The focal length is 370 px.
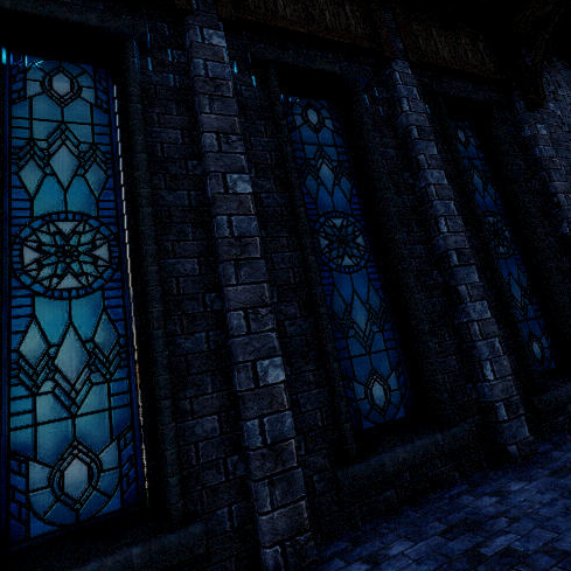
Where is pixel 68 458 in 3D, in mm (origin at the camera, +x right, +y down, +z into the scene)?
(-1752, 1395, 3296)

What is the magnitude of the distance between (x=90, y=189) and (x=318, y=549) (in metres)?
4.05

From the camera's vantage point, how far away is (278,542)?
3174 millimetres

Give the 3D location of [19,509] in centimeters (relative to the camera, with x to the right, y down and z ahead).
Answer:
(-200, 168, 312)

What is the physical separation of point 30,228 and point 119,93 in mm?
1810

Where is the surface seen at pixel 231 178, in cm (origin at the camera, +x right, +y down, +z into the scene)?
(-55, -114, 393)

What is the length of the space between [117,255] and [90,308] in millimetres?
571

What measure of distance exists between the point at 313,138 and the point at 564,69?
23.1 ft

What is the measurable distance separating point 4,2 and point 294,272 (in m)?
3.87

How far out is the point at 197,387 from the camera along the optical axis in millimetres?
3540

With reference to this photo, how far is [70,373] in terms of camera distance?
346 centimetres

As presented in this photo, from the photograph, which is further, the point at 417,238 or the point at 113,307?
the point at 417,238

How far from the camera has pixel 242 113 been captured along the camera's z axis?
4.53 meters

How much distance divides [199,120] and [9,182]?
1880mm

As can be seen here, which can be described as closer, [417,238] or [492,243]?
[417,238]

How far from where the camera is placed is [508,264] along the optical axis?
5856 mm

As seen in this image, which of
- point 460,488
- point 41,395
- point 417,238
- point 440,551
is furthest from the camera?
point 417,238

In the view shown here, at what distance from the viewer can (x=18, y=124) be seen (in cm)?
385

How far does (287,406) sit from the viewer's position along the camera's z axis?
3.49 meters

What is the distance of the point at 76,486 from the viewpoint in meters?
3.27

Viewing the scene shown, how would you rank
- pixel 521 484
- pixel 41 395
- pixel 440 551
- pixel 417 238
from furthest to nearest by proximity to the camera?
pixel 417 238 > pixel 521 484 > pixel 41 395 > pixel 440 551

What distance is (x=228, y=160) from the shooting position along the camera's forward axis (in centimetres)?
397

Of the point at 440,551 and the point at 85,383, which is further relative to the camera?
the point at 85,383
